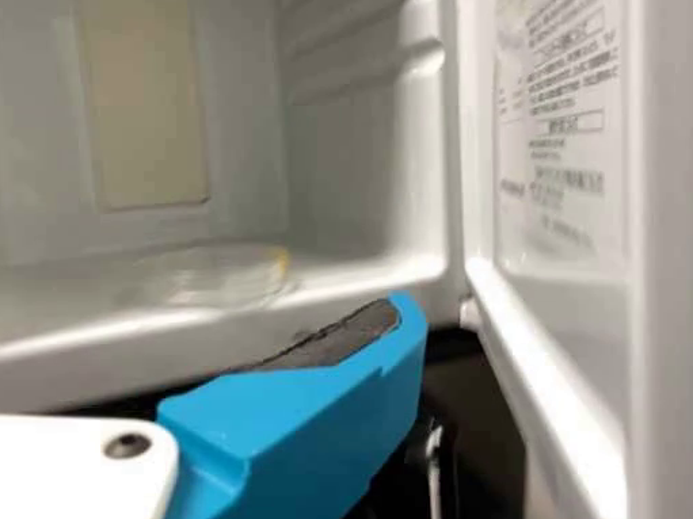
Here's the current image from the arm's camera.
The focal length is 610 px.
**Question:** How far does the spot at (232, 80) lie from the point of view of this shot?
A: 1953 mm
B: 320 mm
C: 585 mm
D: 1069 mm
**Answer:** C: 585 mm

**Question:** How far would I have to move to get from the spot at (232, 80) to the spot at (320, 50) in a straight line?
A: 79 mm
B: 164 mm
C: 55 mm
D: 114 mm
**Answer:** D: 114 mm

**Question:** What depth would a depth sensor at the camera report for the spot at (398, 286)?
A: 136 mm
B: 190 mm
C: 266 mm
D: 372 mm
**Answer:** D: 372 mm

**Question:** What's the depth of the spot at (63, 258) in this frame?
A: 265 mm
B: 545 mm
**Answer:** B: 545 mm

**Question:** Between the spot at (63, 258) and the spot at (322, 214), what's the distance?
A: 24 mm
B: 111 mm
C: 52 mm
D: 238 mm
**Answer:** D: 238 mm

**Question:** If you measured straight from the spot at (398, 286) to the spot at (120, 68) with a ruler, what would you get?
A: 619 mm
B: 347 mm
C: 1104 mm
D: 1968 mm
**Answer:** B: 347 mm

